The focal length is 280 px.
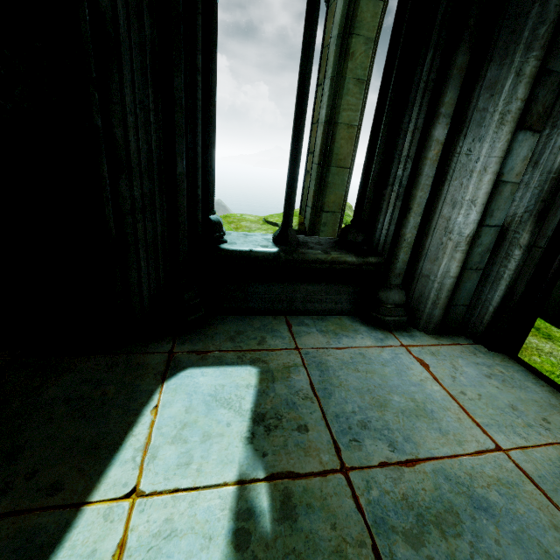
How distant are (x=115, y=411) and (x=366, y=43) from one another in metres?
7.31

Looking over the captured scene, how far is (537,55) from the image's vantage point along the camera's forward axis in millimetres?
2072

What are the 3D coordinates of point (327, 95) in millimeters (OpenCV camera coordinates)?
(1035, -3998, 6078)

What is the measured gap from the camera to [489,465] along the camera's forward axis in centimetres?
170

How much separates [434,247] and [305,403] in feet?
6.59

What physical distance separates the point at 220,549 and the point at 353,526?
0.62 m

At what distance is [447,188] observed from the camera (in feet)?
8.55

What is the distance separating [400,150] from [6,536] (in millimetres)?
3601

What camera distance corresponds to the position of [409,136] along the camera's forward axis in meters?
2.62

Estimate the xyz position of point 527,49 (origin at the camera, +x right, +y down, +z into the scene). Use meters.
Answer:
(1.86, -1.73, 2.10)

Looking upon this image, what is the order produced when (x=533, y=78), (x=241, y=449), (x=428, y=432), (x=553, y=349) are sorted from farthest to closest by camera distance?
(x=553, y=349) → (x=533, y=78) → (x=428, y=432) → (x=241, y=449)

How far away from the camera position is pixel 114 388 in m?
1.93

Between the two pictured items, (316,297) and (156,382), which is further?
(316,297)

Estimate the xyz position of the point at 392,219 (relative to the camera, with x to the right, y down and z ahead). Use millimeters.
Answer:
(1162, -628, 2893)

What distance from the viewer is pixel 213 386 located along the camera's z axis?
204 centimetres

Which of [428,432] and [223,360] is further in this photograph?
[223,360]

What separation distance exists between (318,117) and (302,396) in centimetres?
664

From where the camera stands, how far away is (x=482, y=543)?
1.33 meters

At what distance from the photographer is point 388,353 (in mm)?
2639

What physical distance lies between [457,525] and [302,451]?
816 millimetres

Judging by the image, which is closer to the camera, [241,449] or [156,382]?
[241,449]

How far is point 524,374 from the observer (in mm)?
2570

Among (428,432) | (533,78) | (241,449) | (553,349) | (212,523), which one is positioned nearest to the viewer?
(212,523)
